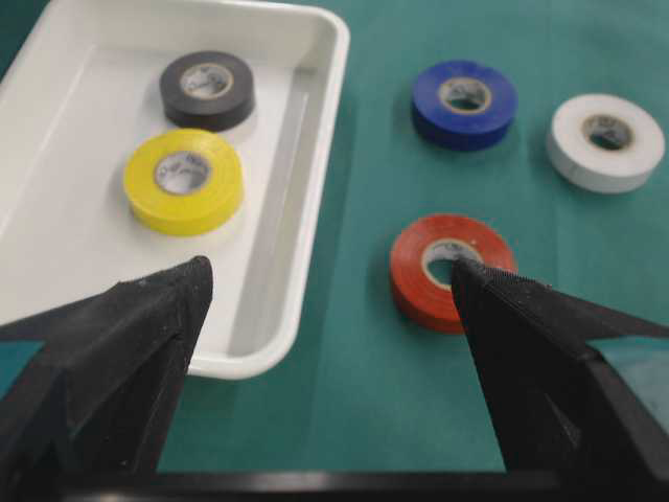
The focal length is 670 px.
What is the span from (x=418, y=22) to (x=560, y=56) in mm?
117

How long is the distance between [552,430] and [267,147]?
36.5cm

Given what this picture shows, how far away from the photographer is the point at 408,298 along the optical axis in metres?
0.382

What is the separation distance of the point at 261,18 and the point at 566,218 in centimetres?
25.9

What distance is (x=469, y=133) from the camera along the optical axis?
0.453 m

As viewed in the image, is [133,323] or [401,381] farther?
[401,381]

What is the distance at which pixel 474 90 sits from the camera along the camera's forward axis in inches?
19.12

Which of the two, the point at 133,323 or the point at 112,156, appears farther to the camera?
the point at 112,156

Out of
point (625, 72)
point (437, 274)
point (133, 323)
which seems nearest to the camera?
point (133, 323)

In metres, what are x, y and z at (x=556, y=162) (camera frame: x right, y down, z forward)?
(0.160, -0.057, 0.457)

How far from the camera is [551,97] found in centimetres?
50.0

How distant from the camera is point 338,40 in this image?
0.466 metres

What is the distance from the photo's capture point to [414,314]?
38.7 centimetres

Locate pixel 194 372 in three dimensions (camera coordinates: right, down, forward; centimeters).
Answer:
(-6.4, 6.3, 33.1)

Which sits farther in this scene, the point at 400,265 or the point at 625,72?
the point at 625,72

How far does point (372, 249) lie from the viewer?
1.385ft

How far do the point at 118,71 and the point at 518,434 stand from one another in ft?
1.499

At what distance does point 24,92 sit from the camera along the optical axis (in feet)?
1.472

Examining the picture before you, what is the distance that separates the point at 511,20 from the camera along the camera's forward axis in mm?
549

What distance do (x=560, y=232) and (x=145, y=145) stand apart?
0.276 m

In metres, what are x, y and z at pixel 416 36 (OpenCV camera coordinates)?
(0.074, -0.169, 0.536)

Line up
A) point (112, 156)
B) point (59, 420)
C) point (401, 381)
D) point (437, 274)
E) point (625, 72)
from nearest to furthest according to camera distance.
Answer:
point (59, 420) < point (401, 381) < point (437, 274) < point (112, 156) < point (625, 72)

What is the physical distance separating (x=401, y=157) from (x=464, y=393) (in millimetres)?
174
